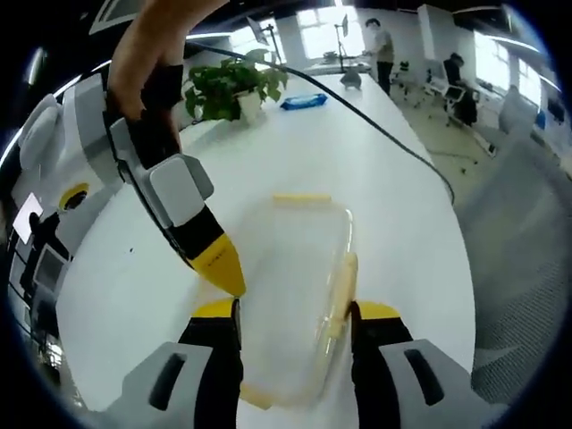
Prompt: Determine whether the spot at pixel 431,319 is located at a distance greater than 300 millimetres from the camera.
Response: no

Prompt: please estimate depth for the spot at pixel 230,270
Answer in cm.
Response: 10.5 centimetres

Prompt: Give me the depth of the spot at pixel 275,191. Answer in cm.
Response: 32.2 centimetres

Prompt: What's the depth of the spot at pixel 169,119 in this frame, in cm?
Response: 8.0 centimetres

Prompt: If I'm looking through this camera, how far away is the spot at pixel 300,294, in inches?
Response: 7.6 inches

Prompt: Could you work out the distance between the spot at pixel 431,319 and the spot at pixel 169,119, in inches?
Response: 10.7 inches

